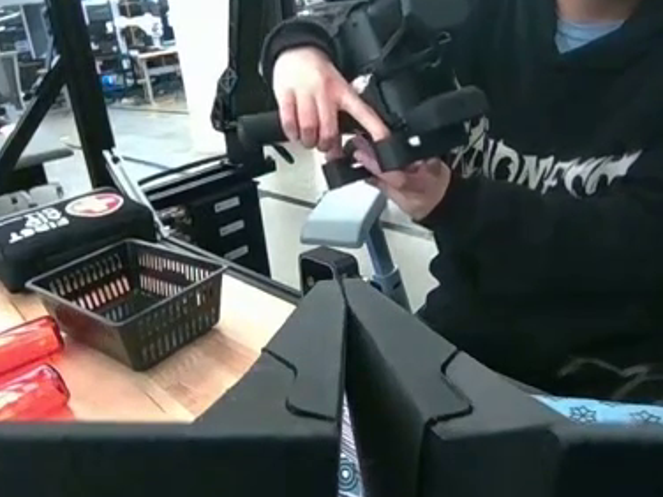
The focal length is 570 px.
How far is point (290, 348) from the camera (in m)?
0.075
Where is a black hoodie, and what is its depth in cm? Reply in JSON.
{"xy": [596, 222], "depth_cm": 49.5}
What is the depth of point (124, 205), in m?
0.700
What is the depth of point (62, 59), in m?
0.735
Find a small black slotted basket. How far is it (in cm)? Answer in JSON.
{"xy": [131, 298], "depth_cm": 57.7}
